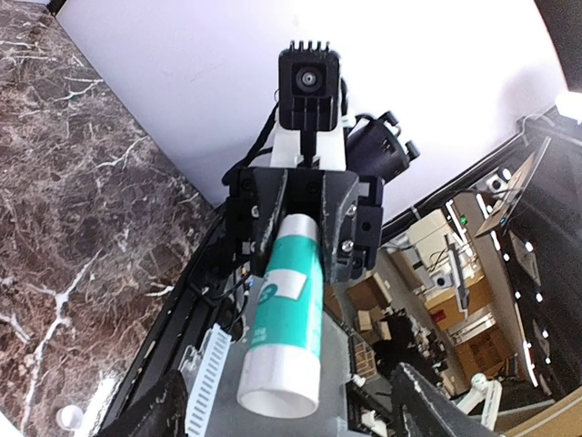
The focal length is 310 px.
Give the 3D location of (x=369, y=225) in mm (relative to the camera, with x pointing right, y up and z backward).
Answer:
(58, -4, -204)

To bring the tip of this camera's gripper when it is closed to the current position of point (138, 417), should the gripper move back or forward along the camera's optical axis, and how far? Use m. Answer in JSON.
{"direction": "back", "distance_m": 0.030}

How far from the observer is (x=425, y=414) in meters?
0.068

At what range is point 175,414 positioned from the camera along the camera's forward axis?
0.267 ft

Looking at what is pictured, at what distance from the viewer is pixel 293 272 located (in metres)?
0.106

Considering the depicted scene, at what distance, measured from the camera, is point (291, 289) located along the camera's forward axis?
0.100 meters

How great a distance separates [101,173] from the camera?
44.0 cm

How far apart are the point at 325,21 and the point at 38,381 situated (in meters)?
0.741

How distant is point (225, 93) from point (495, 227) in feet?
2.089

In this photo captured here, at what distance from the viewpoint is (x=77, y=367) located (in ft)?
0.828

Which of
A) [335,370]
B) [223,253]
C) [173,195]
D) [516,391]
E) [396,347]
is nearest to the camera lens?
[223,253]

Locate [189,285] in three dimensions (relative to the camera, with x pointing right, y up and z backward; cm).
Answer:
(-14.8, -10.4, -47.4)

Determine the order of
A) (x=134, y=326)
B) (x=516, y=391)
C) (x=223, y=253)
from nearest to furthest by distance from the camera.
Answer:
(x=134, y=326), (x=223, y=253), (x=516, y=391)

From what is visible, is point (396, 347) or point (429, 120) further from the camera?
point (396, 347)

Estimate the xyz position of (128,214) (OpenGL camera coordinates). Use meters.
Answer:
(-0.242, 0.009, -0.450)

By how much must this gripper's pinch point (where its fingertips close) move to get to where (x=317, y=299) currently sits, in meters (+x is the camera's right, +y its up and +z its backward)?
(0.009, 0.027, -0.011)

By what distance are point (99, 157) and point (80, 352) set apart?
0.324 metres

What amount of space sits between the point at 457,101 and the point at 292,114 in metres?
0.603

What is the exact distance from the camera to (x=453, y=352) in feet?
15.057

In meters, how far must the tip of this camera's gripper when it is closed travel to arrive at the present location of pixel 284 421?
0.459

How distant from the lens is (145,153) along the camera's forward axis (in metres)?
0.574

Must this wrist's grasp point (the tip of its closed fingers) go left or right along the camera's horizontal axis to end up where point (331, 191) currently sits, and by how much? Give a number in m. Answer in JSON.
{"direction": "right", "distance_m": 0.022}

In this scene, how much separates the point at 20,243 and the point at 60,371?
149 millimetres

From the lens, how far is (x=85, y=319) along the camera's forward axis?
296mm

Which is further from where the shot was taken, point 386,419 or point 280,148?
point 386,419

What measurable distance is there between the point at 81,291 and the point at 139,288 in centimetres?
9.2

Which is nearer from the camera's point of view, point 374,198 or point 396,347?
point 374,198
